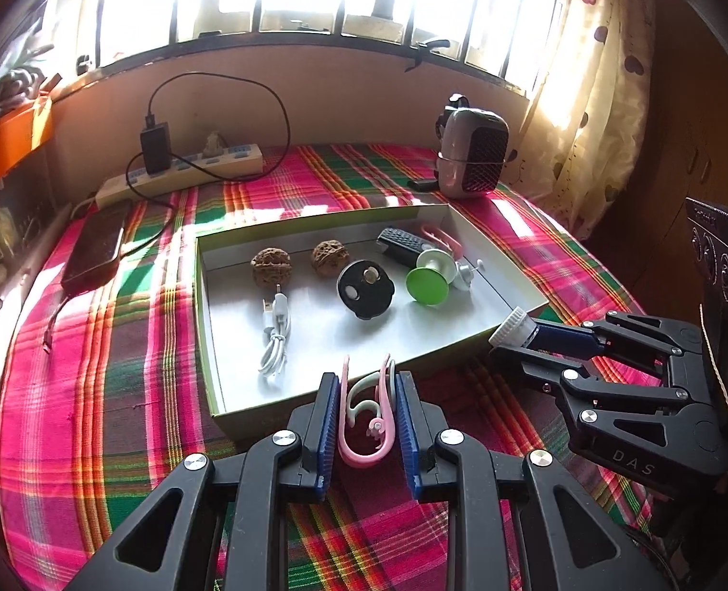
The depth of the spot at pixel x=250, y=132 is 425 mm.
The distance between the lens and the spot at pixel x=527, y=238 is 350 mm.
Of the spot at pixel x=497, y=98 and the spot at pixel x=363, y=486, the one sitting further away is the spot at pixel x=497, y=98.
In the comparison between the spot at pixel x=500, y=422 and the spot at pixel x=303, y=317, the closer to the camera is the spot at pixel x=500, y=422.
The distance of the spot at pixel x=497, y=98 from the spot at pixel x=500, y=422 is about 720 mm.
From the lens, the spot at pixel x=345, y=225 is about 252 mm away.
